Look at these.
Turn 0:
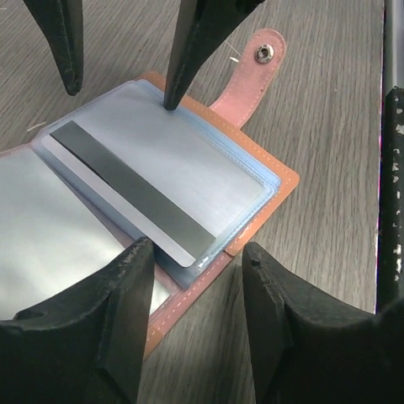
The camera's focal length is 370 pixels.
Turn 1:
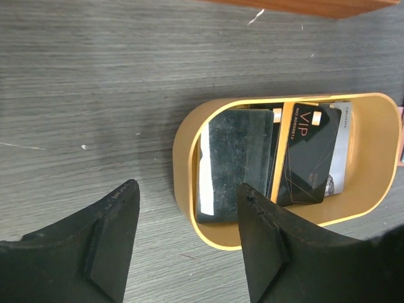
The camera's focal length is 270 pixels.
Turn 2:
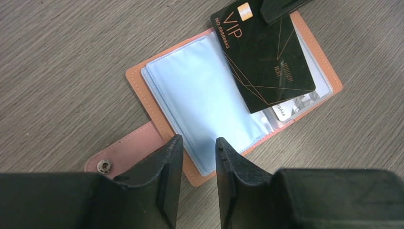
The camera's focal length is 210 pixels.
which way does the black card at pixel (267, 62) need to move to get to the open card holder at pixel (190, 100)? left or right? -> Left
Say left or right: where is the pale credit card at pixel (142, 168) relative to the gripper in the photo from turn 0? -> Left
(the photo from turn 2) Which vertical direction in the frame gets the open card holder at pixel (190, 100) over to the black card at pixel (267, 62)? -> Up
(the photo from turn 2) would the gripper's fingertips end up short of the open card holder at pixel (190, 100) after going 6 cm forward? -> No
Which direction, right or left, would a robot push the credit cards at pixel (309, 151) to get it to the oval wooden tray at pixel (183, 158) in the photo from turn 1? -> Left
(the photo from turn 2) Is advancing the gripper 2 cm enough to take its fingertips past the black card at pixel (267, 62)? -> No
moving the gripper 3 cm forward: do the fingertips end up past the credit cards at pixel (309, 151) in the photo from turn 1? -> No
